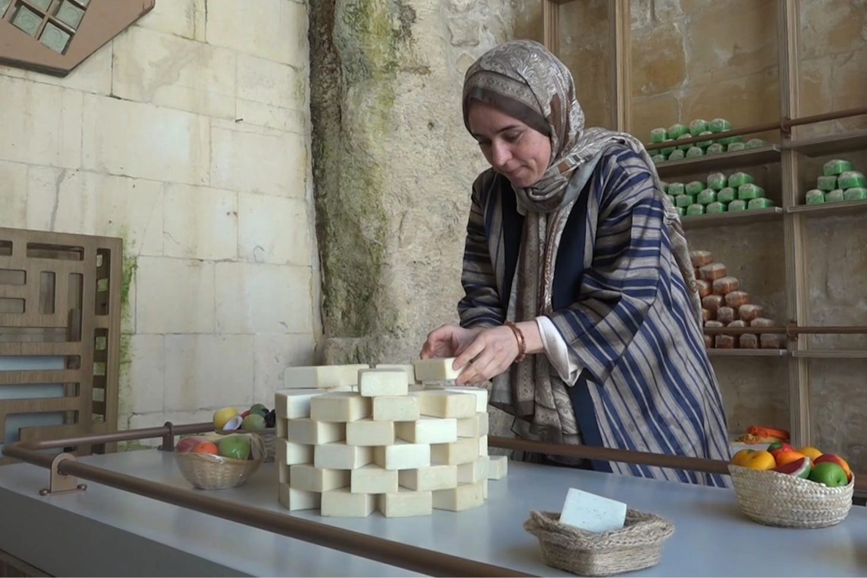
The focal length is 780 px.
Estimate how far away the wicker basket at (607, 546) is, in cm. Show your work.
Edge pixels: (525, 529), (674, 526)
Physical span: about 15.1 cm
Span in pixels = sqrt((674 - 525)^2 + (529 - 526)^2) = 149 px
Depth = focal length * physical span / span in pixels = 780 * 15.1 / 149 = 79.0 cm
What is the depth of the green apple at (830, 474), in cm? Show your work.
Edge pixels: (810, 469), (848, 481)
Physical span: about 5.2 cm
Span in pixels = sqrt((848 - 810)^2 + (481 - 469)^2) = 40 px
Depth = focal length * physical span / span in pixels = 780 * 5.2 / 40 = 101.4 cm
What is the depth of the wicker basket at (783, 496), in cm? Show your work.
Edge pixels: (733, 488), (852, 504)
Physical span: about 15.3 cm
Span in pixels = sqrt((852 - 733)^2 + (504 - 488)^2) = 120 px
Depth = focal length * physical span / span in pixels = 780 * 15.3 / 120 = 99.5 cm
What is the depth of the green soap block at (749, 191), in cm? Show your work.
Edge pixels: (737, 192), (764, 190)
Physical span: about 12.7 cm
Span in pixels = sqrt((764 - 737)^2 + (192 - 190)^2) = 27 px
Depth = focal length * physical span / span in pixels = 780 * 12.7 / 27 = 366.9 cm
